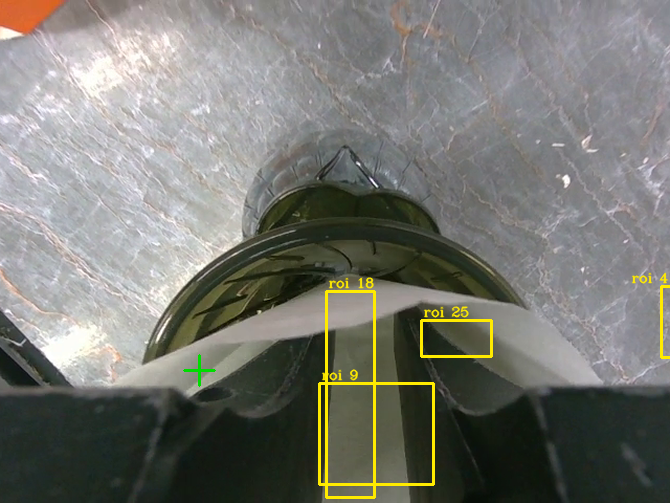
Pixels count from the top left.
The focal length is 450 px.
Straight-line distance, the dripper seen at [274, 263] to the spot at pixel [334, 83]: 17.4 centimeters.
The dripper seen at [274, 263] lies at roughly 10.6 centimeters from the camera.
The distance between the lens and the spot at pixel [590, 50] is 24.4 centimeters.
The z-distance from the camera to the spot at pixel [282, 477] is 6.2 centimeters.
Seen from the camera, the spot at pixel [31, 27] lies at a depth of 23.9 centimeters.
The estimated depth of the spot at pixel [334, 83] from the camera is 25.1 centimeters.
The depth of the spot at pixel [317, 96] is 25.3 centimeters.
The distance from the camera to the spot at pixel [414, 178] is 26.7 centimeters.
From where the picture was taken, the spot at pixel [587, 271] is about 29.2 centimeters away.
